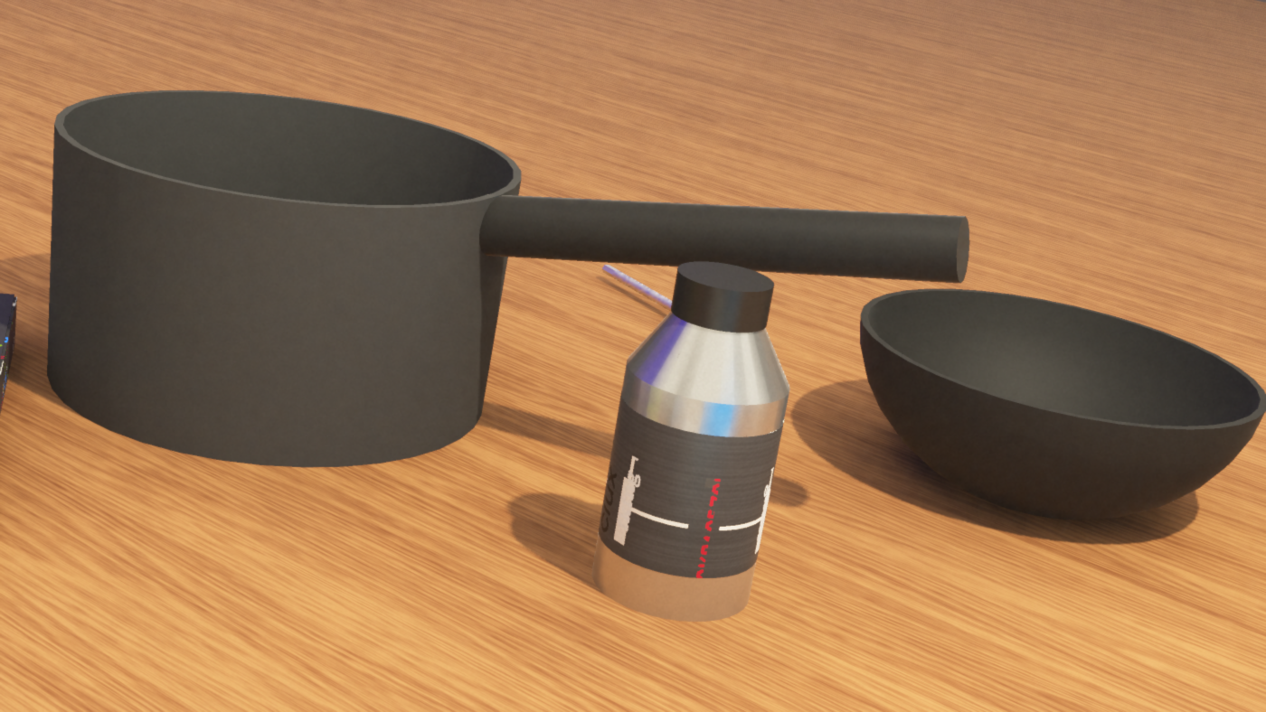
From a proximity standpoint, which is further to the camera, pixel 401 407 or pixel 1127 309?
pixel 1127 309

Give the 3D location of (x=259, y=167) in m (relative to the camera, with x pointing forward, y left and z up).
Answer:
(0.755, 0.155, 0.078)

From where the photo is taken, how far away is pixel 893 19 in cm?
219.4

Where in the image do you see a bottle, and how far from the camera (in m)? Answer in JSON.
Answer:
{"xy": [694, 451], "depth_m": 0.545}

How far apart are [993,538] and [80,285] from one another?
338 mm

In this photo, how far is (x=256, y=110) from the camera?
747 mm

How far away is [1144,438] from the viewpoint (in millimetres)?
641

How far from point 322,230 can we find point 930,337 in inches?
11.35

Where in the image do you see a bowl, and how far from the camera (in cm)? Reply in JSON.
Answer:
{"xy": [1057, 376], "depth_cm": 78.2}

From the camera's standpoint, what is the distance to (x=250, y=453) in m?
0.624

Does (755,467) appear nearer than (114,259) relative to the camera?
Yes

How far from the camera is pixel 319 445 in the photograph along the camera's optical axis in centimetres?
62.9

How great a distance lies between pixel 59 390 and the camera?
2.147 feet

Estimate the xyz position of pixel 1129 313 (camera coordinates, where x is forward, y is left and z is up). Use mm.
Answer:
(1015, -278, 23)

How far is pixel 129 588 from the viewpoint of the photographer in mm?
527

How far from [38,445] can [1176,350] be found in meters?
0.453

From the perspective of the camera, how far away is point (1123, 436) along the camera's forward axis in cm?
64.0

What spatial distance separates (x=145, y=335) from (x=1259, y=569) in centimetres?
41.4

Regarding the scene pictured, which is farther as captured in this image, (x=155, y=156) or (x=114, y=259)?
(x=155, y=156)
